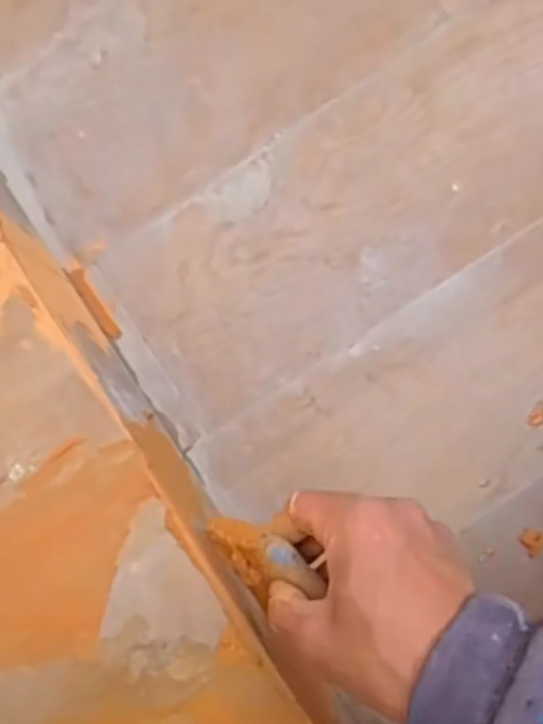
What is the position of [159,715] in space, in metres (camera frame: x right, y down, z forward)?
(-0.060, 0.191, 0.423)

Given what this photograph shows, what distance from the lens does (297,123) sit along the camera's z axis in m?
0.601

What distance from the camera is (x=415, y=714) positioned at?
0.308 metres

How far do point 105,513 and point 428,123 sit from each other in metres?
0.354

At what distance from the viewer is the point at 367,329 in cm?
58.9

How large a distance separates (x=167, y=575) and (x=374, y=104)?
36.2 centimetres

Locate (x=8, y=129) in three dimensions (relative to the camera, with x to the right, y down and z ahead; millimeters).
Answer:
(-192, -167, 607)

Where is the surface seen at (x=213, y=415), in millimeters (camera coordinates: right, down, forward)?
(-42, 39, 584)

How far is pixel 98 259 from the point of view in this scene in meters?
0.597

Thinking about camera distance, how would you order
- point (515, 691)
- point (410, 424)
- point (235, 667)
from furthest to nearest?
point (410, 424)
point (235, 667)
point (515, 691)

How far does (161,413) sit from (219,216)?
5.75 inches

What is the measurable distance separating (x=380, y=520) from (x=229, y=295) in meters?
0.281

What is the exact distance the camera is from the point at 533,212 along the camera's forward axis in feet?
1.940

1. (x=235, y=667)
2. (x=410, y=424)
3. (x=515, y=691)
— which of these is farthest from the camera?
(x=410, y=424)

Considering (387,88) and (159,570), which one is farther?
(387,88)

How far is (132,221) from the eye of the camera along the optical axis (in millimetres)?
601

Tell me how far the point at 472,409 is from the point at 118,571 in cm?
27.9

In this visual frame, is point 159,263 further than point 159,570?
Yes

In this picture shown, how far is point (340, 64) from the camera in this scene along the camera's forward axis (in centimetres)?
60.6

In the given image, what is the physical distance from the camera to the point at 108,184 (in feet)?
1.983

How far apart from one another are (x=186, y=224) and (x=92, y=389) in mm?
195

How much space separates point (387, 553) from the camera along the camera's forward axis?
13.28 inches

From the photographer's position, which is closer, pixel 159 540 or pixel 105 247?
pixel 159 540
